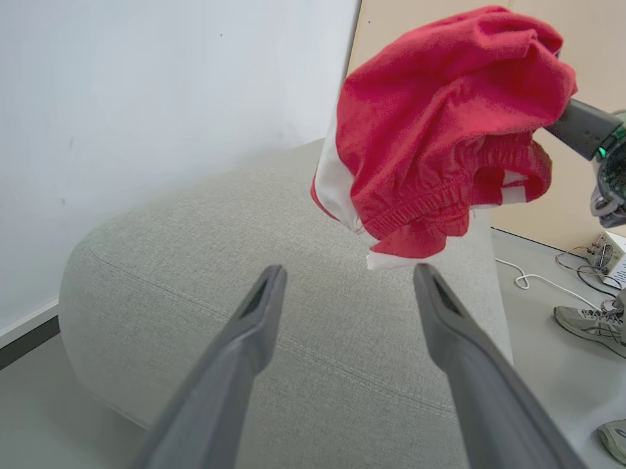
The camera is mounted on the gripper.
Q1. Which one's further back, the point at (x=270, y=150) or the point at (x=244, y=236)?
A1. the point at (x=270, y=150)

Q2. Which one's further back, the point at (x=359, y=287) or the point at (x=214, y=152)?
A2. the point at (x=214, y=152)

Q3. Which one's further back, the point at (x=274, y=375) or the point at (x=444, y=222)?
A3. the point at (x=274, y=375)

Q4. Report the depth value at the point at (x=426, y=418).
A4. 27.5 centimeters

